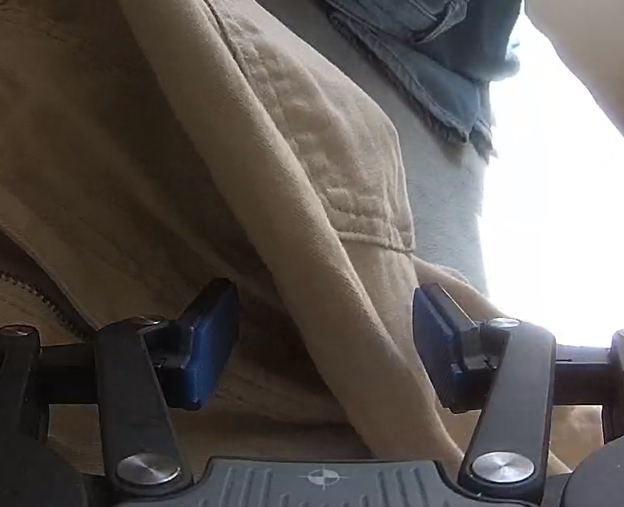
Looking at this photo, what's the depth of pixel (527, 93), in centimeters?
71.5 centimeters
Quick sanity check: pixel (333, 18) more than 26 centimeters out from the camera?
yes
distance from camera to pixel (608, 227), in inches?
27.6 inches
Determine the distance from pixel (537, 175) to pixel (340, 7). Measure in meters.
0.291 meters
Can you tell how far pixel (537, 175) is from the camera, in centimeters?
56.4 centimeters
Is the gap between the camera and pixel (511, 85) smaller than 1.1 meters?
yes
